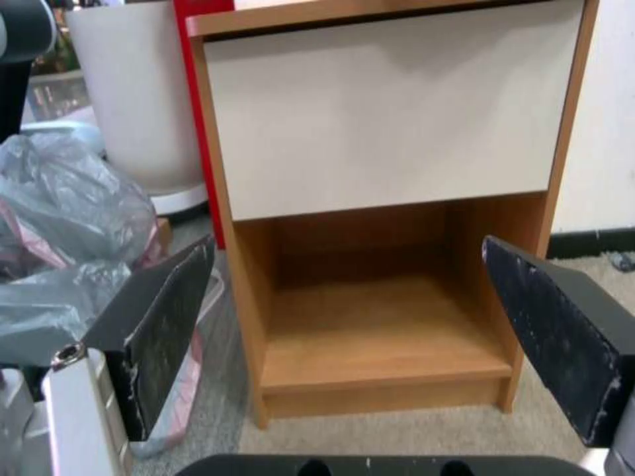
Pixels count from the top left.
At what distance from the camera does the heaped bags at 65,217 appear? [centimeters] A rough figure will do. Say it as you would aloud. sixty-one centimetres
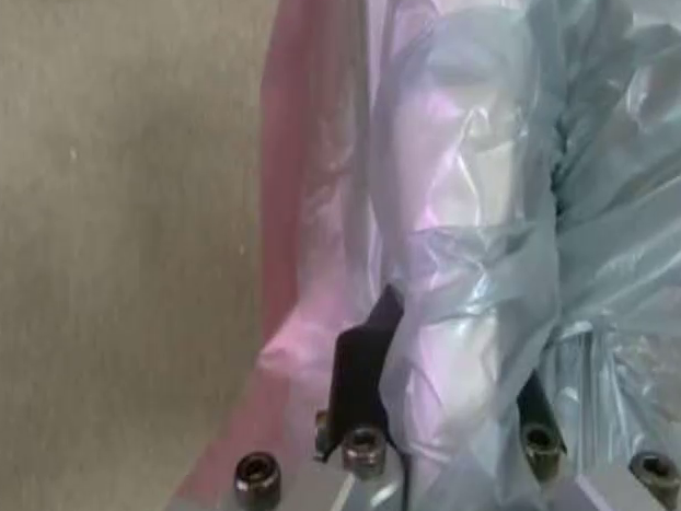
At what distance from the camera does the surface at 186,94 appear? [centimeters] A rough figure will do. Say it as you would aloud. thirty-six centimetres
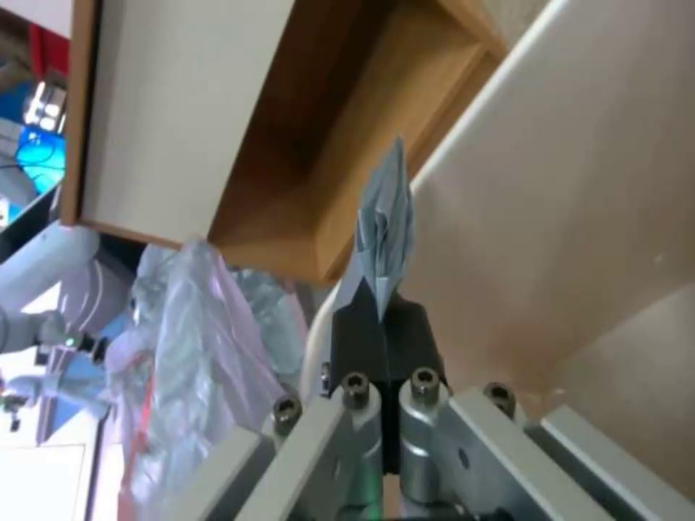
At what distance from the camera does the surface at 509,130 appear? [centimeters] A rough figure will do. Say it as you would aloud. eighteen centimetres
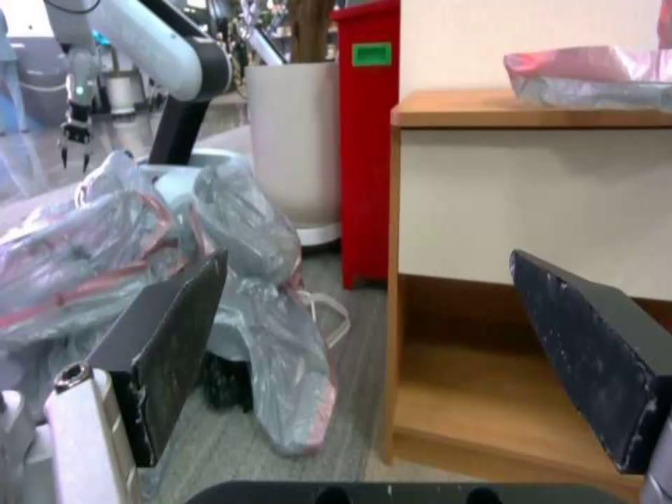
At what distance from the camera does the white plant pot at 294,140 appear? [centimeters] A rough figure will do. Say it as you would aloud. one hundred one centimetres
